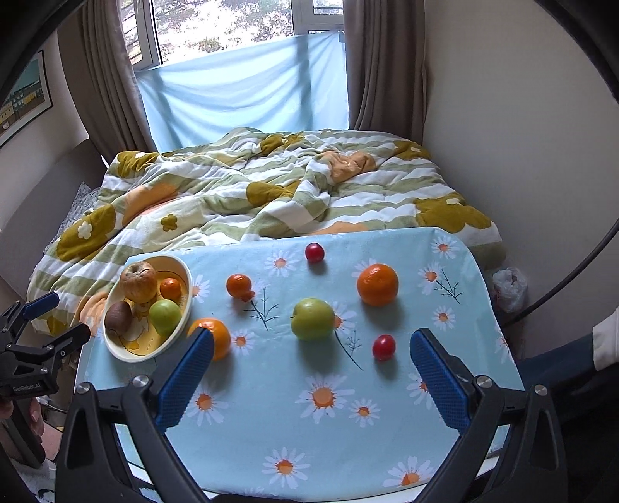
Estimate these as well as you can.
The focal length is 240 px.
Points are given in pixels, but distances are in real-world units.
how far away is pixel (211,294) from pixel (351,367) 240 mm
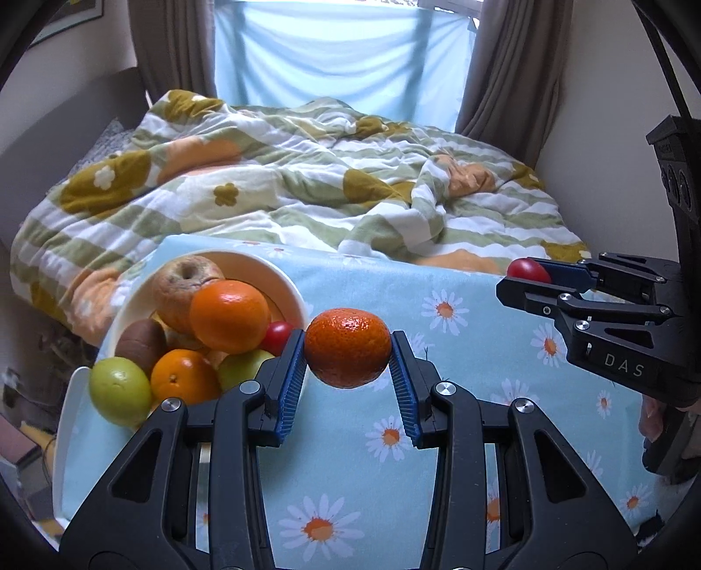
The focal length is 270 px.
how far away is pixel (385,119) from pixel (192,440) 1266 mm
